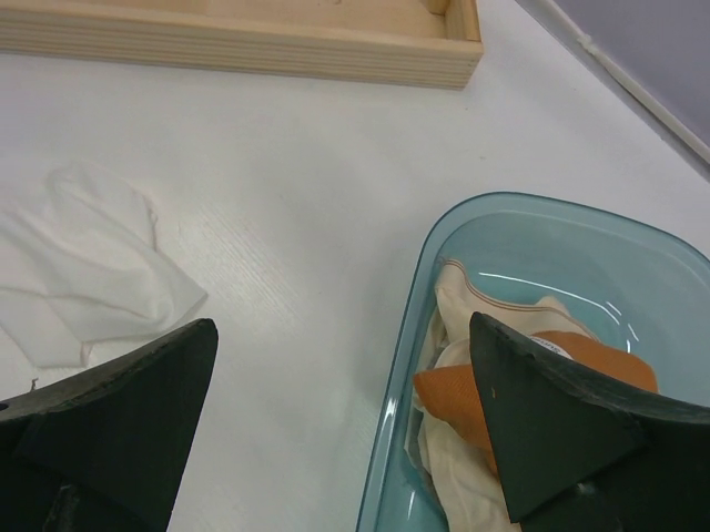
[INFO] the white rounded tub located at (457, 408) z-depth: White rounded tub not found
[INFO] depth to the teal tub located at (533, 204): 34.2 cm
